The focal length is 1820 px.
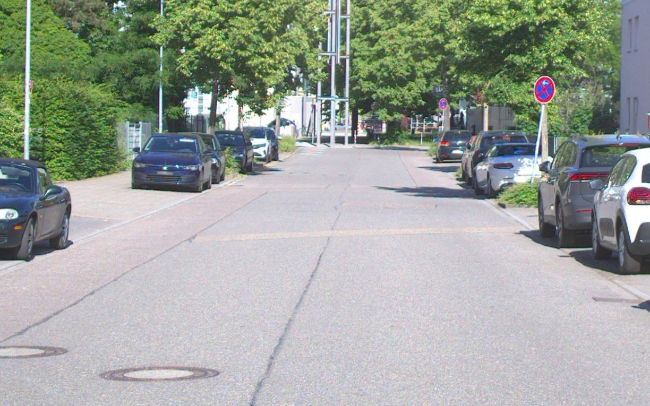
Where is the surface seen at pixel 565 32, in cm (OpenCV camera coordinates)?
(541, -381, 4078)

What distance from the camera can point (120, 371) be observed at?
40.0 feet

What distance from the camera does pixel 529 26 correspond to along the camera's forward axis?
3958 centimetres

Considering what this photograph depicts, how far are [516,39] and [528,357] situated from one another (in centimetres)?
2754

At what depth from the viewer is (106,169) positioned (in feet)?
170

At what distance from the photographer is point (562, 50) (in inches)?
1592

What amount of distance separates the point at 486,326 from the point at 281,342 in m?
2.21

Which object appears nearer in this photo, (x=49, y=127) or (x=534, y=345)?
(x=534, y=345)

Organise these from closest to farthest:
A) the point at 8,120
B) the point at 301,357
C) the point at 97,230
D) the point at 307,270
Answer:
1. the point at 301,357
2. the point at 307,270
3. the point at 97,230
4. the point at 8,120

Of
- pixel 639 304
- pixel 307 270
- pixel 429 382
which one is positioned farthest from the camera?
pixel 307 270

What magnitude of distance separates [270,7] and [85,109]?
8.46m

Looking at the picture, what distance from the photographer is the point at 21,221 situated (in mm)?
22457

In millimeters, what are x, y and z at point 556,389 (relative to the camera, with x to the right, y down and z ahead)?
(1481, 1182, 11613)

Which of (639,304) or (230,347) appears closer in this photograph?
(230,347)

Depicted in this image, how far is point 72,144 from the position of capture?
1959 inches

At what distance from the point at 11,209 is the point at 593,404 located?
498 inches

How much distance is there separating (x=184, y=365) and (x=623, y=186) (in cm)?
1207

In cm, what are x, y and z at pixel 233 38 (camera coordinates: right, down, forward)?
(-275, -494, 5493)

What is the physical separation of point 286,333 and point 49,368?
2.79 meters

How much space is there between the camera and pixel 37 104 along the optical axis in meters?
49.7

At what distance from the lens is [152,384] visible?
1173cm

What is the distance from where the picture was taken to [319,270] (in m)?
21.5

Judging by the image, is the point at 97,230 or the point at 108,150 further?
the point at 108,150
